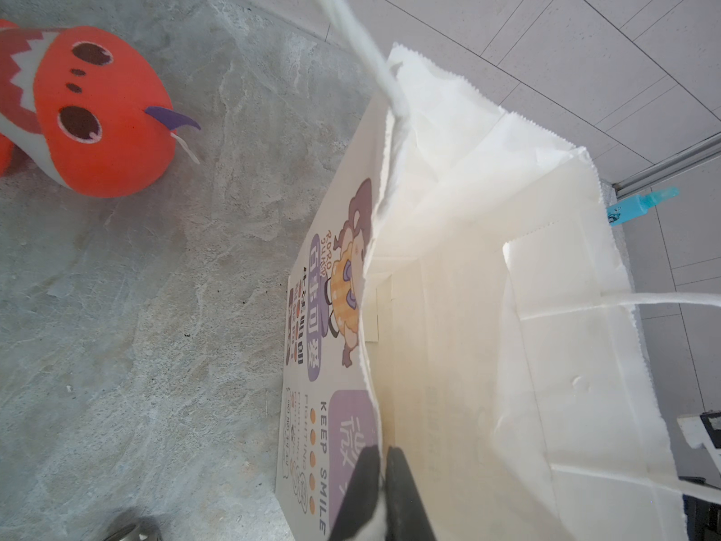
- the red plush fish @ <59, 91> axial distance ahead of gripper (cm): 19.0
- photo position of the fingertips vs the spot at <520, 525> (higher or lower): higher
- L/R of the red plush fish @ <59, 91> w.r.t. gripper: left
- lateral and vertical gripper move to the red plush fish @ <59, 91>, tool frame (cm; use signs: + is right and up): [-22.1, 10.8]
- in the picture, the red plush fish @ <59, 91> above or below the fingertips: above
